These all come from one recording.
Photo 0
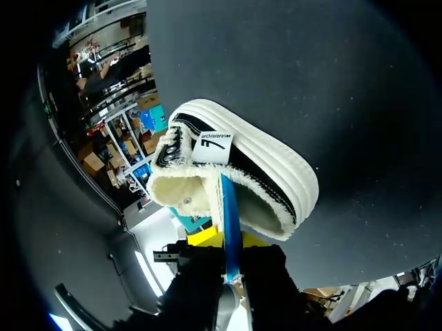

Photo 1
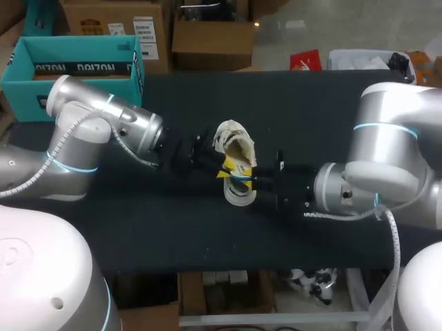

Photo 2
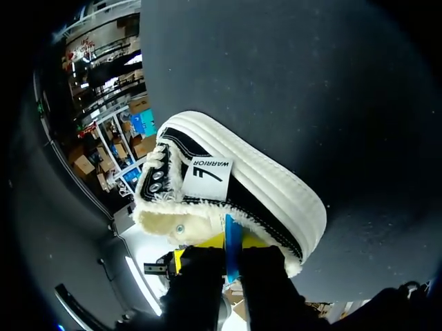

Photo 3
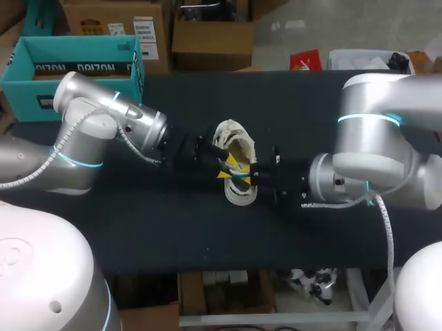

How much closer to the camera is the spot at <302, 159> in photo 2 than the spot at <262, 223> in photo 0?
2.9 centimetres

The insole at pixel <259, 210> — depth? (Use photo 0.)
12.3 centimetres

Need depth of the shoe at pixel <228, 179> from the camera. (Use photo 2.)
10.6 centimetres

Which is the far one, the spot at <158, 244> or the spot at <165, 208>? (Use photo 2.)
the spot at <158, 244>

